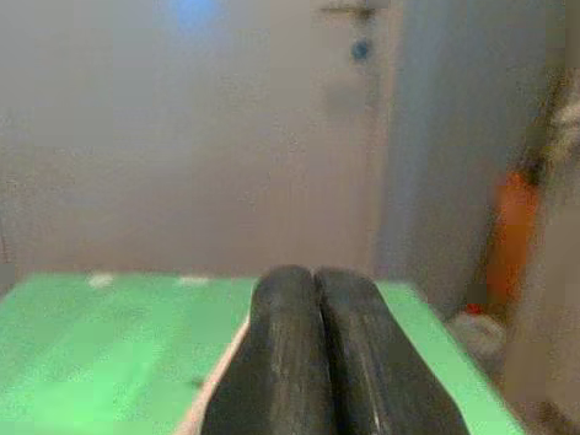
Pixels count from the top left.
Operator: How far are the spot at column 548, row 283 and the spot at column 368, row 3 from each other?
a. 131.1 cm
b. 68.8 cm
c. 36.1 cm
Robot: b.
Operator: How far are the spot at column 420, row 302 and the spot at column 358, row 20 from each other?
a. 134.8 cm
b. 66.6 cm
c. 32.9 cm
Robot: b.
Operator: How far are the spot at column 568, row 173 and the spot at column 579, row 86 from each other?
a. 15.7 cm
b. 30.1 cm
c. 8.2 cm
Robot: a.
Operator: Depth to the spot at column 368, row 3, please.
a. 725.7 cm
b. 110.3 cm
c. 387.3 cm
d. 206.6 cm
Robot: b.
Operator: Assess if the spot at column 340, row 315 is at a larger distance from the camera than the spot at column 579, row 86.
a. No
b. Yes
Robot: a.
